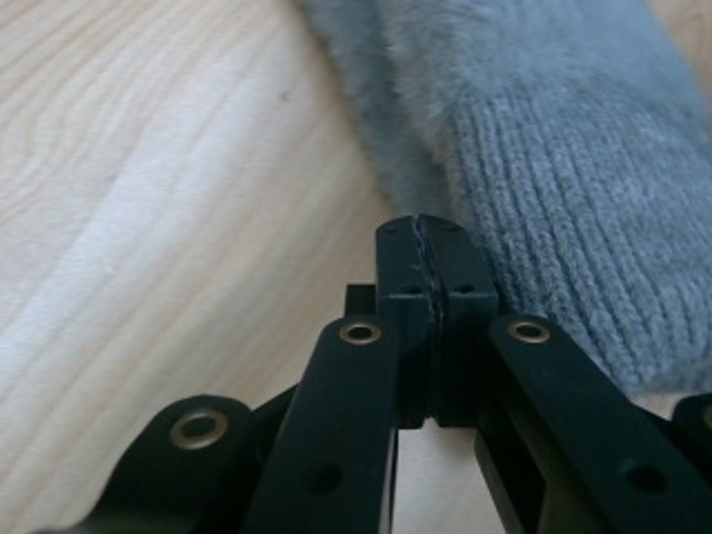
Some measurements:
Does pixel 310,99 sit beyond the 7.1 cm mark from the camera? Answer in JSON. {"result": true}
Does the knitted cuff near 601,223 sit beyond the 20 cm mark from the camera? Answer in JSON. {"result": false}
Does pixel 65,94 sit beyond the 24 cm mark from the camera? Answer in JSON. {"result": false}
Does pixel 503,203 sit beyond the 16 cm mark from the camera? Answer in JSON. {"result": false}
